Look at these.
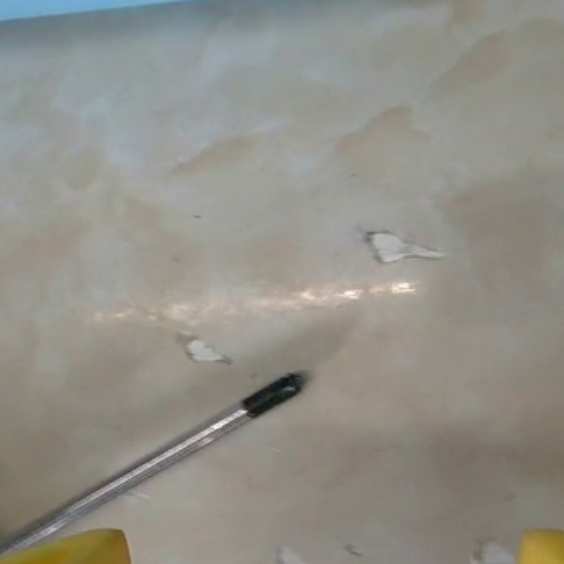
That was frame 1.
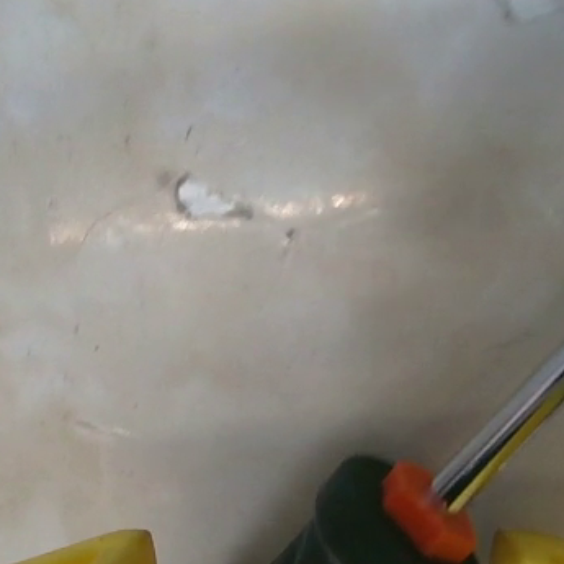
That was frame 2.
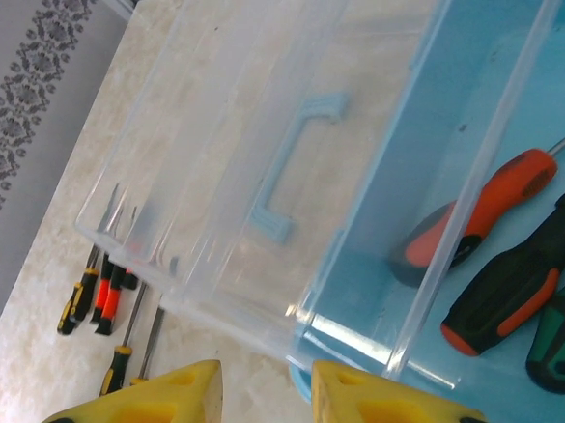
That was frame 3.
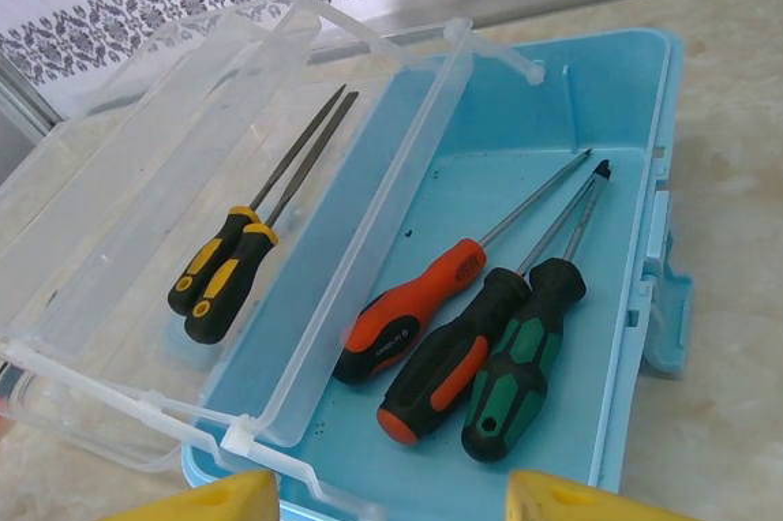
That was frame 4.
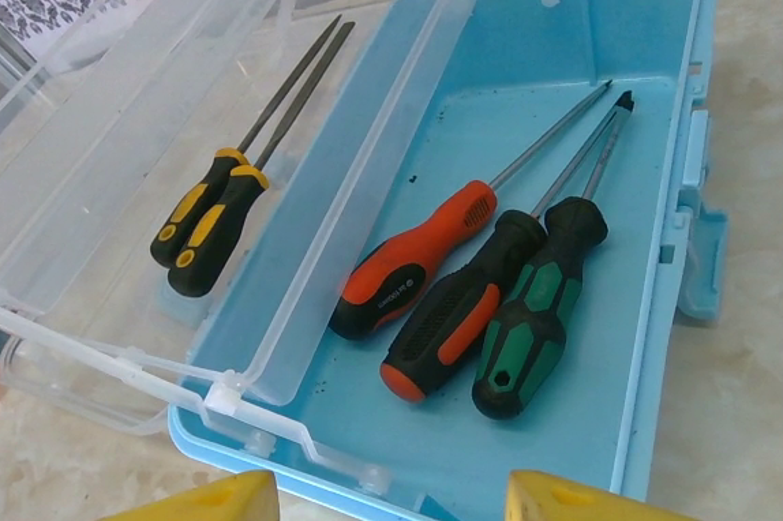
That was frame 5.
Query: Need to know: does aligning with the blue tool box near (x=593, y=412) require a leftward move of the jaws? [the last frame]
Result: nope
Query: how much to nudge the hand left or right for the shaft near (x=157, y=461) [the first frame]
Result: 40 mm to the left
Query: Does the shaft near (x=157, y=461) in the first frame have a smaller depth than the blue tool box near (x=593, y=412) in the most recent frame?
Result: yep
